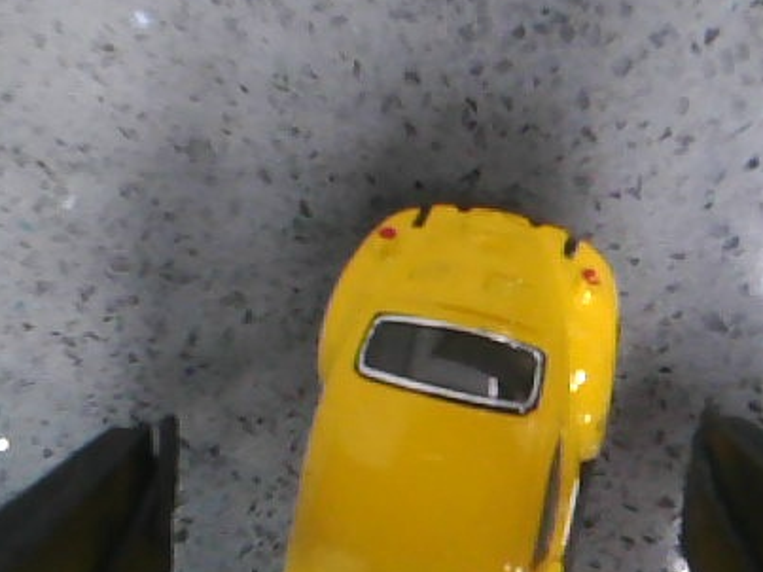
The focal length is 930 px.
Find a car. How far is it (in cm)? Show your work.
Position in the image: (468, 338)
Endpoints: (302, 472), (571, 522)
Size in pixels = sqrt((571 - 302)^2 + (522 - 472)^2) = 274 px
True size ≈ 3.6 cm
Distance = focal length * true size / size in pixels = 930 * 3.6 / 274 = 12.2 cm
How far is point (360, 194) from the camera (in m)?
0.162
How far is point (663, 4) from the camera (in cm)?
14.8
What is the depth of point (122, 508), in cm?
9.9
